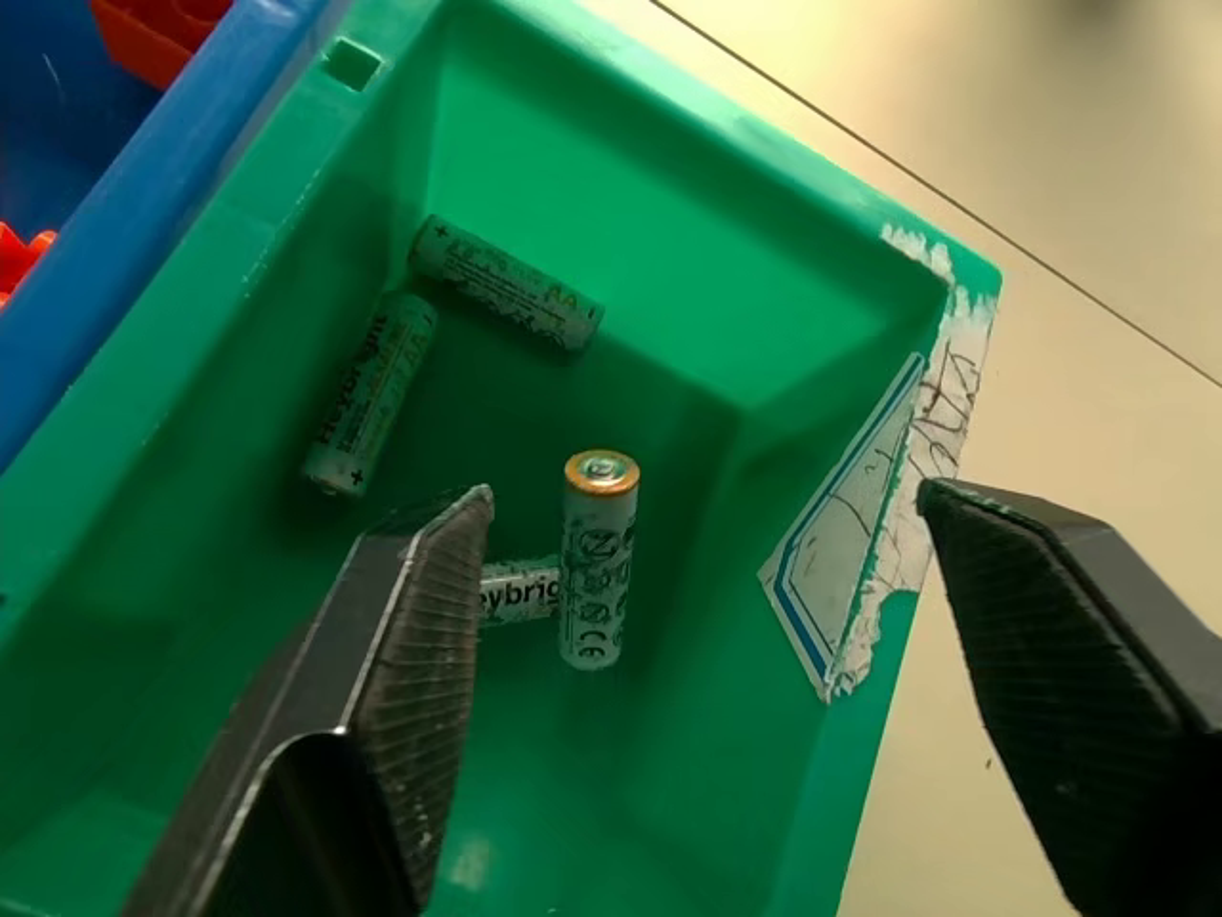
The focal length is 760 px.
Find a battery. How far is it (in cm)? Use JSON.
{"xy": [451, 256], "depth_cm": 18.8}
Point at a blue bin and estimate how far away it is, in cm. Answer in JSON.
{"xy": [111, 172], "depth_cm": 10.9}
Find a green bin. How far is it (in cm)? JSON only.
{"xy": [757, 291], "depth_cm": 17.1}
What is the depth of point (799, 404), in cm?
19.0
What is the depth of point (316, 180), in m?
0.112
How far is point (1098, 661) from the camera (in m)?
0.064
